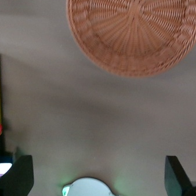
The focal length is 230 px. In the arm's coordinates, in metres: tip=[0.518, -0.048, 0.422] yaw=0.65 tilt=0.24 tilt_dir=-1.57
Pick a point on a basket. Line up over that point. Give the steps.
Basket: pixel (136, 6)
Going straight down, the gripper lands at: (135, 50)
Error right in the picture ≈ 0.000 m
Error up in the picture ≈ 0.101 m
Picture right, in the arm's axes = (cos(yaw), sin(yaw)) = (cos(0.65), sin(0.65)) = (0.796, 0.605)
Picture up, in the arm's axes = (-sin(yaw), cos(yaw)) = (-0.605, 0.796)
Move = error right * picture right + error up * picture up = 0.000 * (0.796, 0.605) + 0.101 * (-0.605, 0.796) = (-0.061, 0.080) m
Target = tip + move = (0.518, -0.048) + (-0.061, 0.080) = (0.457, 0.032) m
Distance to move = sqrt((-0.061)^2 + 0.080^2) = 0.101 m
Lined up to begin with (within 0.02 m)? 0.101 >= 0.02, so no
